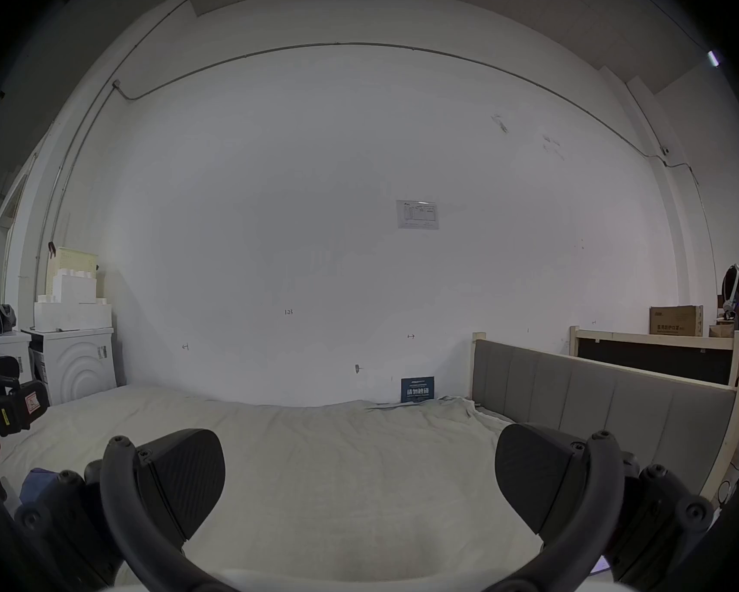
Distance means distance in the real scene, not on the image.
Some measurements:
Prompt: Based on this photo, what's the distance between the spot at (460, 261) and the spot at (524, 209)?
Response: 0.62 meters.

Prompt: What's the as-the-crow-flies distance from the spot at (352, 210) to the spot at (479, 361)?
Response: 0.98 meters.

Prompt: If I drew a straight line from the spot at (323, 274) to the spot at (480, 231), how long would it be?
Response: 0.90 meters.

Prompt: Which is the more distant of the spot at (479, 361) and the spot at (480, 231)?
Response: The spot at (480, 231).

Prompt: How far away from the viewer does the spot at (352, 210) sit?
Response: 1.23 meters.

Prompt: Need depth of the spot at (323, 274) from the camera.
Response: 1.19 meters.

Prompt: distance camera the spot at (221, 169)
Response: 1.19 meters.

